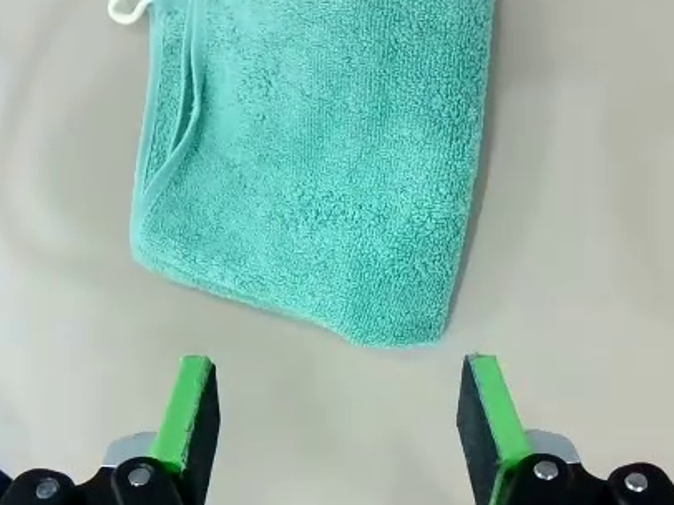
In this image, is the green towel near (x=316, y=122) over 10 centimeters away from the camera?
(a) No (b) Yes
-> (b)
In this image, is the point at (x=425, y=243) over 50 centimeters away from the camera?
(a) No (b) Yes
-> (a)
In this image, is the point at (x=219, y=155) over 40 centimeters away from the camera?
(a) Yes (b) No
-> (b)
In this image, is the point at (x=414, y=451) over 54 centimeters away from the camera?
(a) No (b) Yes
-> (a)
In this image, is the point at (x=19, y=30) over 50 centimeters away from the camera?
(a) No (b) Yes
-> (a)
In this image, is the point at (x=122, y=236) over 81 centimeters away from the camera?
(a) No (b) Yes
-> (a)
